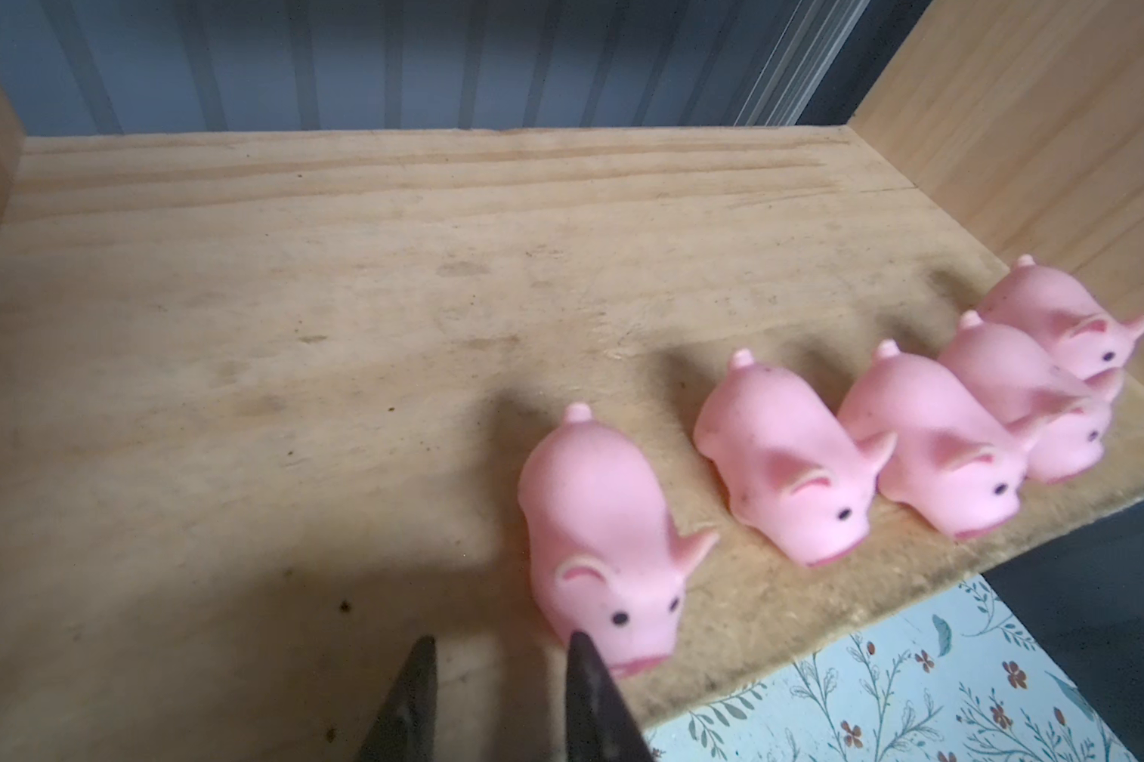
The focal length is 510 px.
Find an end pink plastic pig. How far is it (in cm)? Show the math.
Location: (607, 540)
Edges: (547, 619), (658, 483)
Size in the image = sqrt((658 - 547)^2 + (619 - 483)^2) = 176 px
Physical size: about 3.5 cm
Distance from the camera = focal length * physical size / size in the image = 510 * 3.5 / 176 = 10.1 cm
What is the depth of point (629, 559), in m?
0.09
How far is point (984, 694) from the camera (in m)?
0.34
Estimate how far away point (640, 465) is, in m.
0.11
